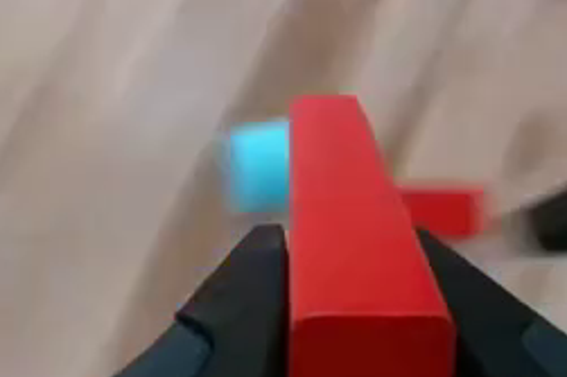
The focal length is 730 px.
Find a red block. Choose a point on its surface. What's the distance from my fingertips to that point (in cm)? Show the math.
Where the fingertips would meet: at (339, 265), depth ~ 11.0 cm
Red block: at (373, 335), depth ~ 6.8 cm
Forward = object depth - fingertip depth = 6.8 - 11.0 = -4.2 cm
Right of the fingertips ~ -0.1 cm
Down from the fingertips ~ -0.1 cm
Straight-line distance = sqrt(forward**2 + right**2 + down**2) = sqrt((-4.2)**2 + (-0.1)**2 + (-0.1)**2) = 4.2 cm
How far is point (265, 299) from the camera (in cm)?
8.0
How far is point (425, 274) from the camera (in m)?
0.076
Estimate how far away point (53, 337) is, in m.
0.269
